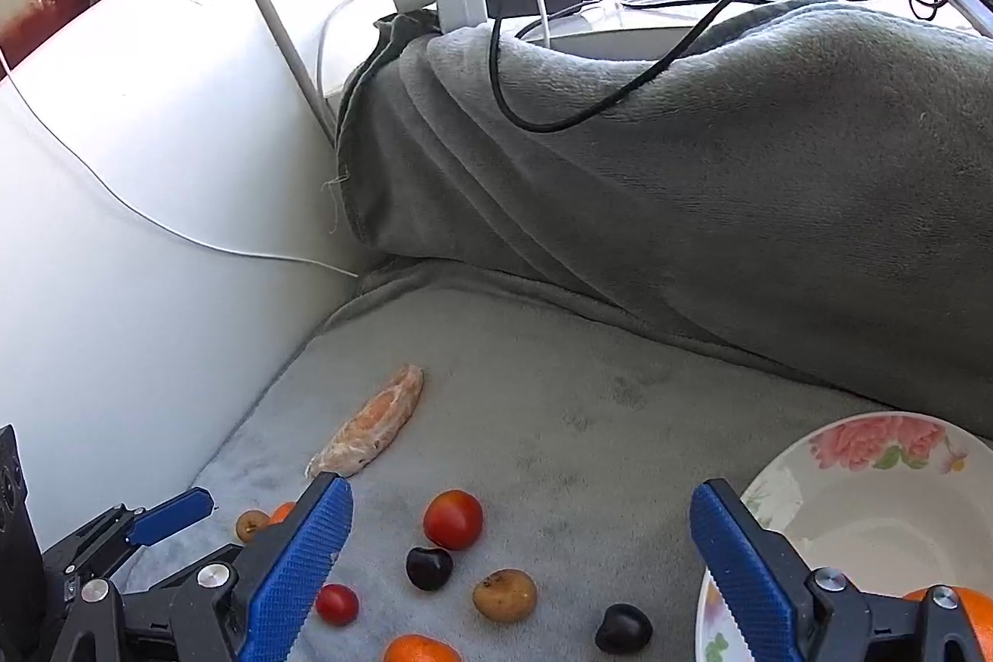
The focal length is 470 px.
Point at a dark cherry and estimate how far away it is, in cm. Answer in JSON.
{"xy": [626, 629], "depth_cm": 17.0}
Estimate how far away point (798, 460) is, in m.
0.178
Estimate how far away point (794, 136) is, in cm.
14.0
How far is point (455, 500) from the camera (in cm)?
23.7
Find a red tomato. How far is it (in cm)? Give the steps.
Position in the image: (454, 512)
Opposite edges: (427, 506), (479, 532)
Span in the image = √((479 − 427)² + (532 − 506)²) = 58 px
True span ≈ 3.1 cm
Depth = focal length × true span / span in the image = 470 × 3.1 / 58 = 25.1 cm
